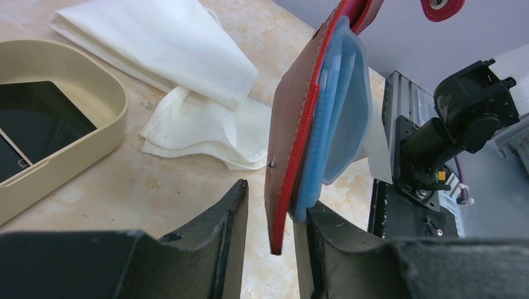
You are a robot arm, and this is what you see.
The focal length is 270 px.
Question: How far are the gripper fingertips from the tan oval plastic tray @ (35, 60)? [centimetres]
Answer: about 21.8 cm

Question: Distance the end effector must still advance to draw level with the white cloth @ (160, 38)? [centimetres]
Answer: about 20.1 cm

Question: The white cloth @ (160, 38), left or right of the fingertips, and how much? [centimetres]
Answer: left: 11.9 cm

